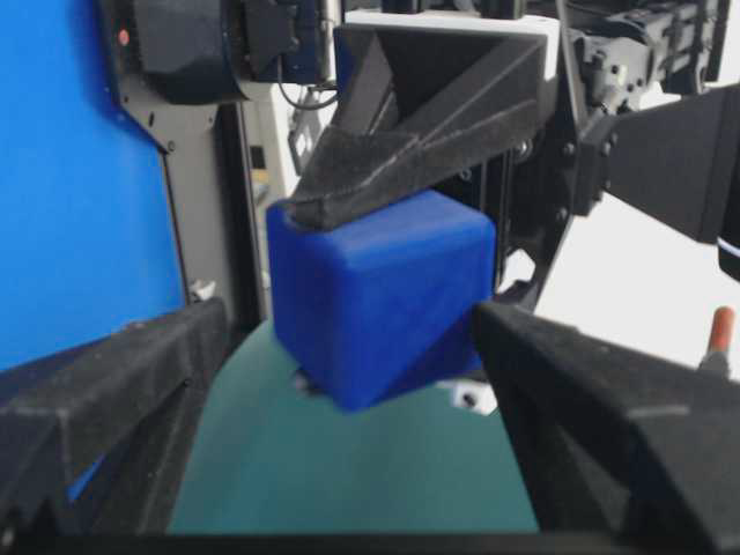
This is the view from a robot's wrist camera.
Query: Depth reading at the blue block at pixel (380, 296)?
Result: Around 16.6 cm
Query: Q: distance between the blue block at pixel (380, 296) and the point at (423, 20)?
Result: Around 9.0 cm
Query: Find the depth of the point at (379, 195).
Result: Around 16.9 cm
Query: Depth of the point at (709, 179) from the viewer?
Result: Around 24.7 cm
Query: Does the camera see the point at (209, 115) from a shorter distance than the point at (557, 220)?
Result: No
